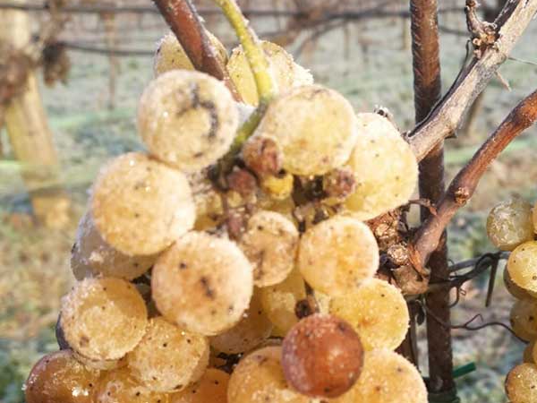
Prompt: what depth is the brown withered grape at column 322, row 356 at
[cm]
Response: 15.2 centimeters.

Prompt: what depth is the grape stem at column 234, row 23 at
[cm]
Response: 15.6 centimeters.

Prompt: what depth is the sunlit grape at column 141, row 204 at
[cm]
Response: 15.3 centimeters.

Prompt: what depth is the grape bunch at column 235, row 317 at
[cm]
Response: 15.4 centimeters.

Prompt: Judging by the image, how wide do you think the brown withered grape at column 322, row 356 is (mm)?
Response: 12 millimeters.

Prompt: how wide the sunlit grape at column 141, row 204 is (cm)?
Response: 1.5 centimeters.

